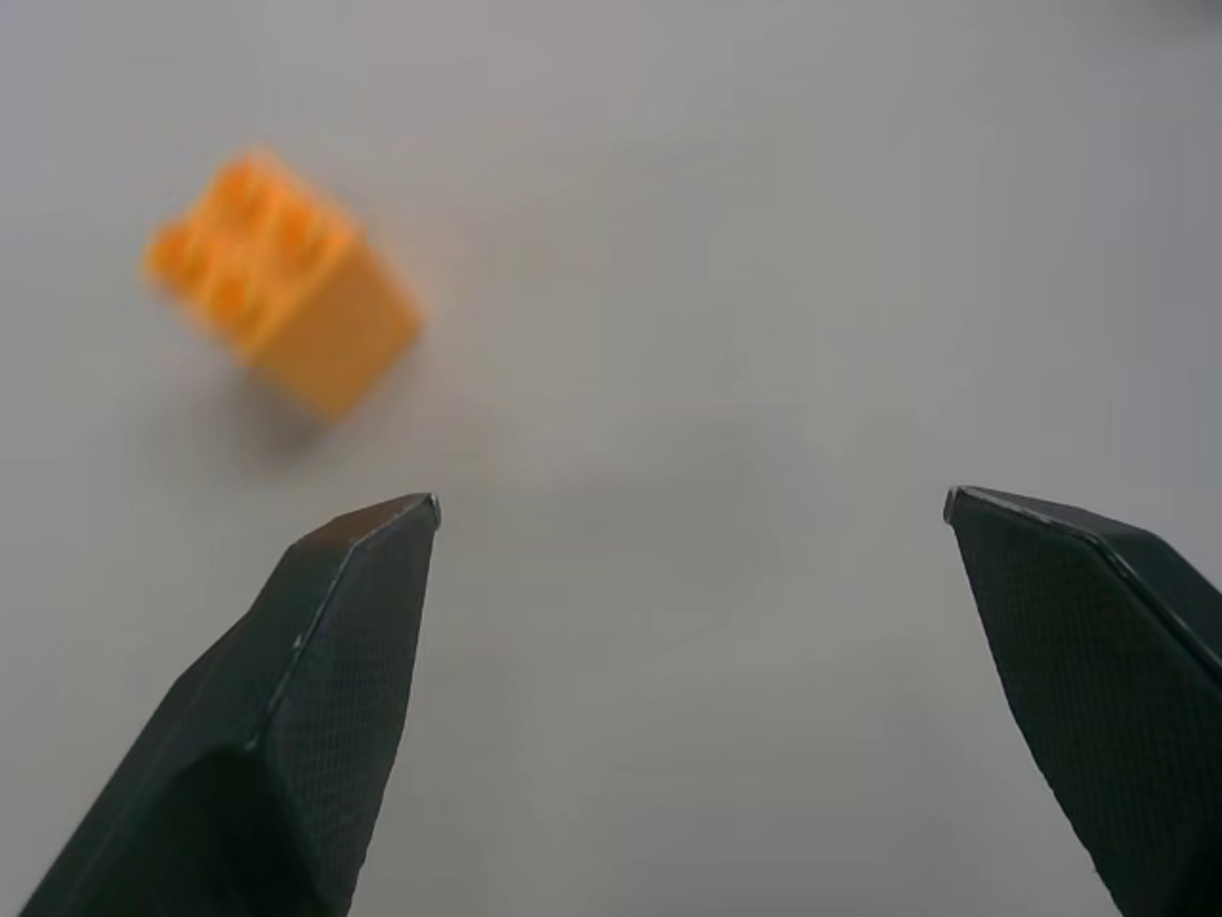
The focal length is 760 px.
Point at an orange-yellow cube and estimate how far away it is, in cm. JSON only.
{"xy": [264, 258], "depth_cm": 14.4}
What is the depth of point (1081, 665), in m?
0.072
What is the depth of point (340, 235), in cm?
14.6
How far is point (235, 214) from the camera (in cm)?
14.5
